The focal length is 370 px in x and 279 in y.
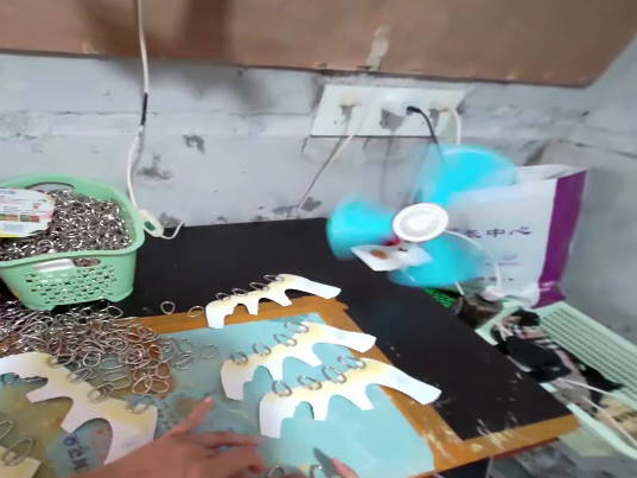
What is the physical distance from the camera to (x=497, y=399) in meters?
0.471

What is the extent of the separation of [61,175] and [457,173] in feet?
2.340

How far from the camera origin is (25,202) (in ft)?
1.471

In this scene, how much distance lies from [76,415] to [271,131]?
0.595m

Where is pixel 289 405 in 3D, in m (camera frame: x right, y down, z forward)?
(-0.025, 0.234, 0.365)

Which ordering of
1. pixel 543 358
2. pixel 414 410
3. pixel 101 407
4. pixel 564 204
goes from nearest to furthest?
pixel 101 407 → pixel 414 410 → pixel 543 358 → pixel 564 204

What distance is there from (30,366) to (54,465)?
0.450 ft

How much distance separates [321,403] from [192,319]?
0.690 feet

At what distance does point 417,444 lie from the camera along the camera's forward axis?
1.224 ft

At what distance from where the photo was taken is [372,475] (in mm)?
323

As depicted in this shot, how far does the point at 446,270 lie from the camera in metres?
0.777

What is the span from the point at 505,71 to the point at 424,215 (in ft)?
1.216

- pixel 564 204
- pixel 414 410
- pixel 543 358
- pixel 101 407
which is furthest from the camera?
pixel 564 204

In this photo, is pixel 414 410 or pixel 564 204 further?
pixel 564 204

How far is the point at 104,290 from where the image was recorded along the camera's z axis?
0.419m

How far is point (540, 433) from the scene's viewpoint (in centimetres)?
43.9

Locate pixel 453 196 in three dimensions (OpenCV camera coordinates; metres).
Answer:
(0.238, -0.092, 0.836)

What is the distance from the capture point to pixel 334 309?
55.3 cm

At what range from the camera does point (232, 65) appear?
552mm

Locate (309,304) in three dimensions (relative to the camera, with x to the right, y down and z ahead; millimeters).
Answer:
(-12, 127, 552)

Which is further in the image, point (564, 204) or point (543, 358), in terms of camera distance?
point (564, 204)

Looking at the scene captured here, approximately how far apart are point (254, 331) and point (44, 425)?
10.97 inches
